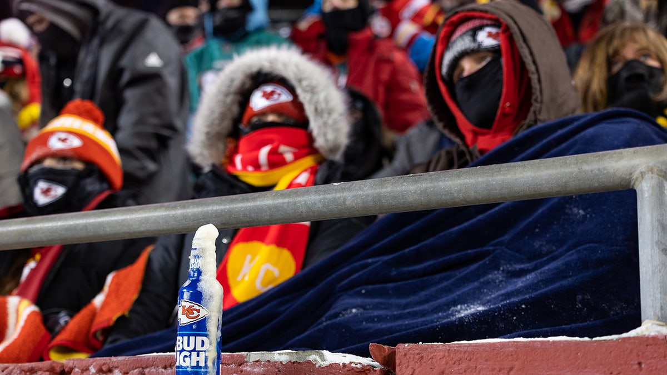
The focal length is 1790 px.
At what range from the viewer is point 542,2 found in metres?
14.1

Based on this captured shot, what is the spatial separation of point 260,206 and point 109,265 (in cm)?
396

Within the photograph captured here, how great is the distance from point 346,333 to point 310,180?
2517 mm

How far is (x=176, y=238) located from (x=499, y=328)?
299 centimetres

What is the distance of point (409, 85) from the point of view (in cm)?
1113

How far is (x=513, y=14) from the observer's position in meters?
6.59

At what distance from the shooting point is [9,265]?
316 inches

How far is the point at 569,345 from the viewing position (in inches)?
134

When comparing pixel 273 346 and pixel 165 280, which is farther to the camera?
pixel 165 280

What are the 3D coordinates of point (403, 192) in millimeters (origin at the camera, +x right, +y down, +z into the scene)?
(145, 10, 3711)

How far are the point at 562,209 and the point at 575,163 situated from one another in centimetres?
139

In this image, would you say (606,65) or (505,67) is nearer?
(505,67)

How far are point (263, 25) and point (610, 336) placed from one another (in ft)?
29.3

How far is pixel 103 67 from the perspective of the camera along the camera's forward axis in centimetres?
1055

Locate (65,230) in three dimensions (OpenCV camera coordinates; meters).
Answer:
(-0.65, 0.11, 4.34)

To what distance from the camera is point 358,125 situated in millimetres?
9656

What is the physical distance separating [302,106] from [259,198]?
394 cm

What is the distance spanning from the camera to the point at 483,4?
6855 millimetres

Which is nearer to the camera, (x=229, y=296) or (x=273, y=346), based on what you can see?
(x=273, y=346)

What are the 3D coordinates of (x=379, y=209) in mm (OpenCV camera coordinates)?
(98, 46, 3771)

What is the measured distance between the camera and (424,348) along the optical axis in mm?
3598

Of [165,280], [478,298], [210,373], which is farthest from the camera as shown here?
[165,280]

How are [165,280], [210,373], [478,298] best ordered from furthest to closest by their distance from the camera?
1. [165,280]
2. [478,298]
3. [210,373]
